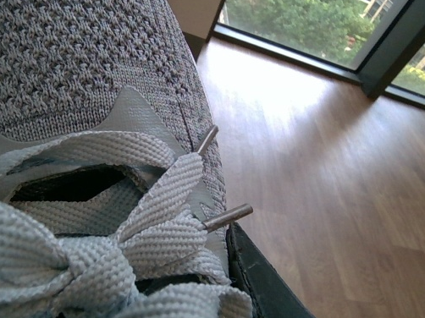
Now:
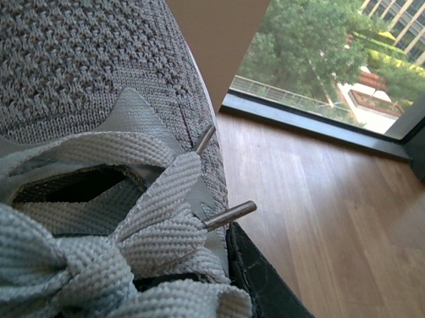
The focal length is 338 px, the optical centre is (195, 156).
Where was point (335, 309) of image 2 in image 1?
[335, 310]
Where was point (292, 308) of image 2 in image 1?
on the gripper
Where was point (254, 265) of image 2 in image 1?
on the gripper
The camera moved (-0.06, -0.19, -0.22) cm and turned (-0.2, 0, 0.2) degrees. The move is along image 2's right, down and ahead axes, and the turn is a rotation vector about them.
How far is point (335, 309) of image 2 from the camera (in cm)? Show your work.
Match in image 1: (335, 310)
Lens distortion: small
Corrected for the turn = (335, 310) rotated by (0.2, 0, -0.2) degrees = (335, 308)
Disparity in y = 308 - 309 = -1 px, too small to triangulate
Depth ≈ 71.9 cm
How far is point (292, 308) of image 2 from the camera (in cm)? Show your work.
Match in image 1: it moves with the camera, so can't triangulate
Depth ≈ 6.5 cm
